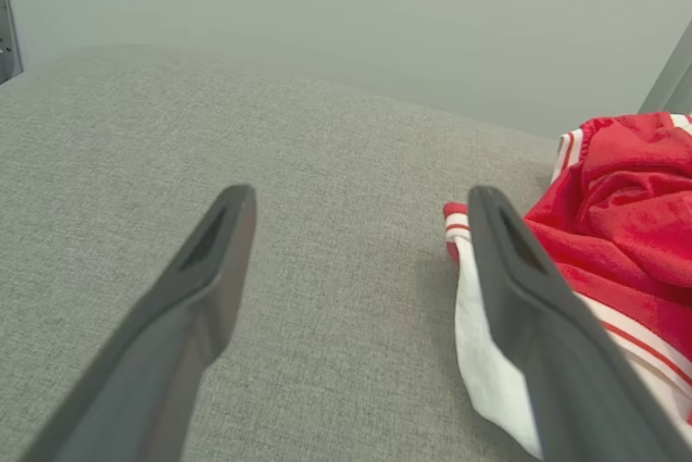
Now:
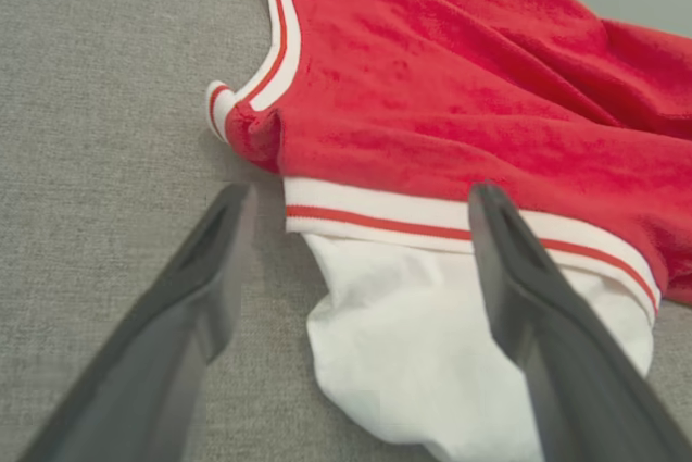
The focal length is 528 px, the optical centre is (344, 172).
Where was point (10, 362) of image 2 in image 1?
[441, 436]
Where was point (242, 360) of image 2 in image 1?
out of view
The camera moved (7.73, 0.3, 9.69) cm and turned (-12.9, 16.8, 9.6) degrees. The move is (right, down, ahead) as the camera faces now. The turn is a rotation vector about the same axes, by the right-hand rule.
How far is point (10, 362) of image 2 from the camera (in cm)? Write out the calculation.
In image 1: (441, 436)
Lens distortion: too large to triangulate
Depth by eye ≈ 14.1 cm
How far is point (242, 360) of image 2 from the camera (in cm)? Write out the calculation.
In image 1: out of view, so can't triangulate
Depth by eye ≈ 15.9 cm
